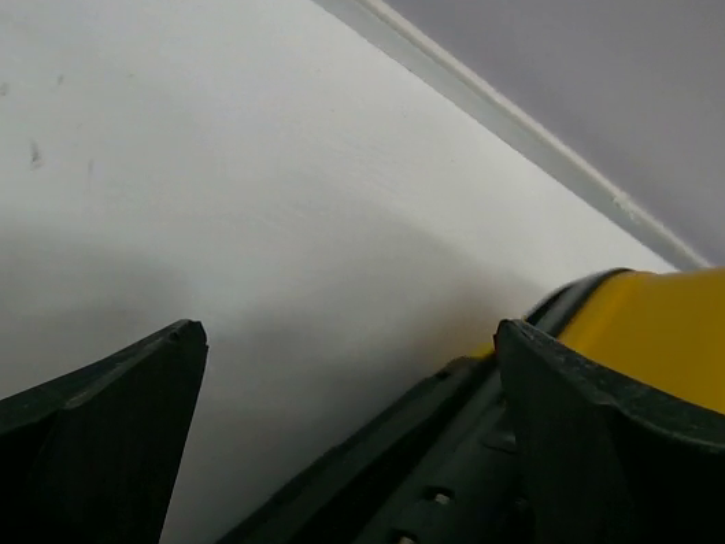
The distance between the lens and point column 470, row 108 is 357 mm.
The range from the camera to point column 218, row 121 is 251 mm.
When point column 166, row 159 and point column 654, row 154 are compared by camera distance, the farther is point column 654, row 154.
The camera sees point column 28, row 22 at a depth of 208 mm.
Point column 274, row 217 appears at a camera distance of 265 mm.
